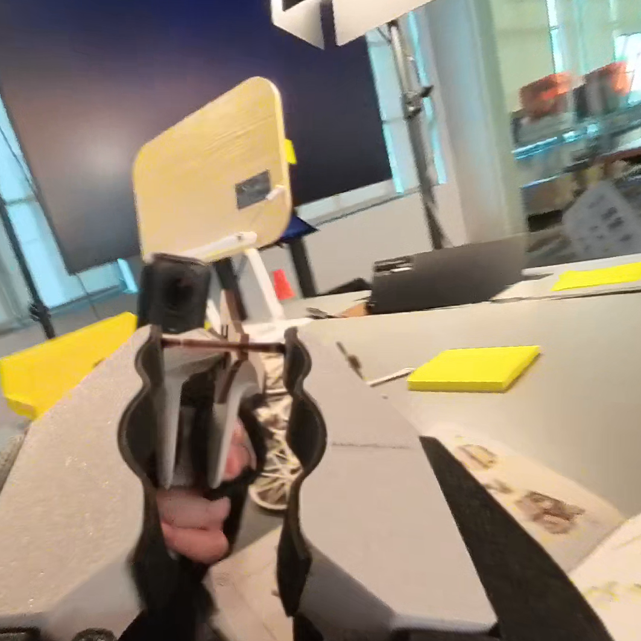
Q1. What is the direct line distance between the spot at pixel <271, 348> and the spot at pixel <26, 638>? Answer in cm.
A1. 10.4

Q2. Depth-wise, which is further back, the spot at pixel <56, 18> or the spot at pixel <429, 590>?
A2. spot at pixel <56, 18>

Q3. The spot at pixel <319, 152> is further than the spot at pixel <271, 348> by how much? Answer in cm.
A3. 212.4

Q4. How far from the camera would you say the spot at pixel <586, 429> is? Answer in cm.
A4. 31.1

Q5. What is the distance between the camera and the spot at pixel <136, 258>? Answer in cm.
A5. 311.2

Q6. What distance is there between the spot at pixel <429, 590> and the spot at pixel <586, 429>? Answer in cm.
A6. 28.0

